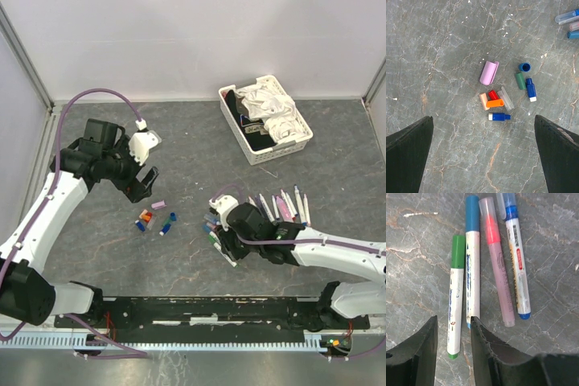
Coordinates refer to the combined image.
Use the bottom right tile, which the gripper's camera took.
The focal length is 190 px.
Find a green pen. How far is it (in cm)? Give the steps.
Location: (456, 280)
Endpoints: (452, 358), (459, 235)
Apparent size = sqrt((459 - 452)^2 + (358 - 235)^2) = 123 px
Real size: about 12.2 cm
Depth = focal length * real size / apparent size = 190 * 12.2 / 123 = 18.8 cm
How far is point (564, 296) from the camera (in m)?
0.181
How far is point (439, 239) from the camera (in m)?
0.183
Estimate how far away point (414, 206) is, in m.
0.180
